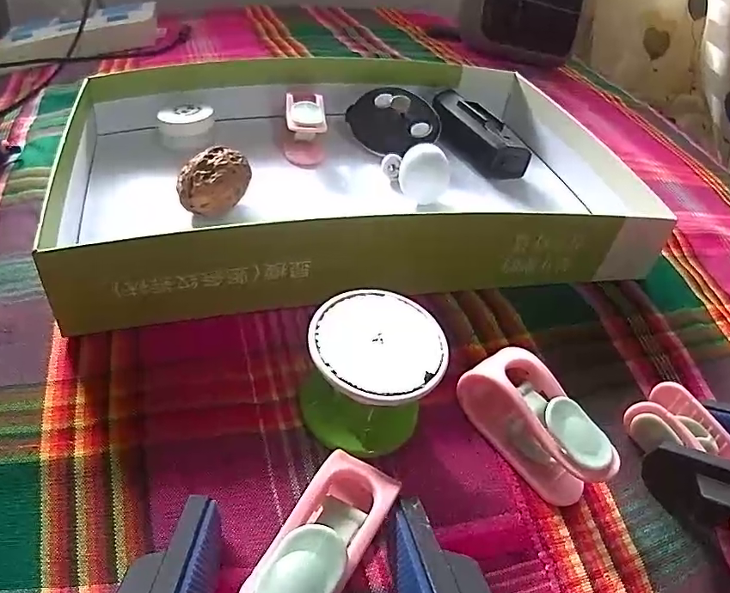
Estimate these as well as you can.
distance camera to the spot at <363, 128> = 252 millimetres
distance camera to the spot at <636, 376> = 176 millimetres
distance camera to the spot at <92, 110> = 227 millimetres
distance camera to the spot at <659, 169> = 329 millimetres
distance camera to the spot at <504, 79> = 294 millimetres
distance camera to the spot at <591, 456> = 123 millimetres
